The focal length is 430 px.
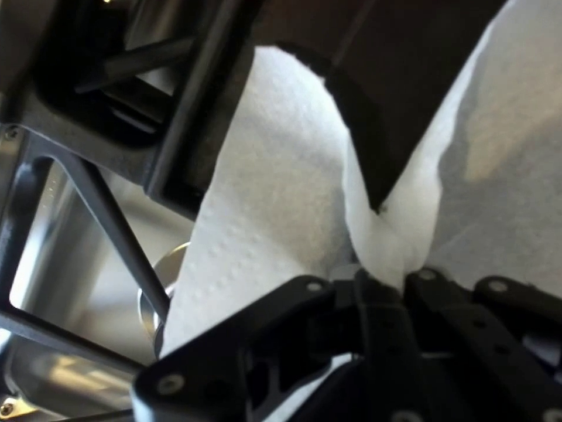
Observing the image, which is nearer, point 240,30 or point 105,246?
point 240,30

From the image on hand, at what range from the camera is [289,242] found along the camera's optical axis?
15.7 centimetres

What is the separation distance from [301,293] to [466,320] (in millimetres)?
42

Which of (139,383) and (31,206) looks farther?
(31,206)

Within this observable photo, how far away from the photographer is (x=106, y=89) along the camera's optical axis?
196mm

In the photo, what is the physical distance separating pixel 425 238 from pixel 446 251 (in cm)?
1.6

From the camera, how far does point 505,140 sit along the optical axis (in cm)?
14.9

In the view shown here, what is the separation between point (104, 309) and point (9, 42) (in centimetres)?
21.9

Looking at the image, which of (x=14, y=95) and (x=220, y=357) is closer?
(x=220, y=357)

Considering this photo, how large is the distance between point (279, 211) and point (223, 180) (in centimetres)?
2.3

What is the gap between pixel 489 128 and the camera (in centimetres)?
14.7

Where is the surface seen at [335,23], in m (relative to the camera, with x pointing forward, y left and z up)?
(0.135, -0.017, 0.059)

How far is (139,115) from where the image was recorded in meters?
0.20

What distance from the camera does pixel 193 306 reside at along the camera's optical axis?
0.16m

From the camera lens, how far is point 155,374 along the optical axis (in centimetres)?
8.9

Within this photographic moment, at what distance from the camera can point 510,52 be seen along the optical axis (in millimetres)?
137

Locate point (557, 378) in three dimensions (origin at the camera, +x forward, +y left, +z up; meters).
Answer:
(0.104, -0.069, -0.041)
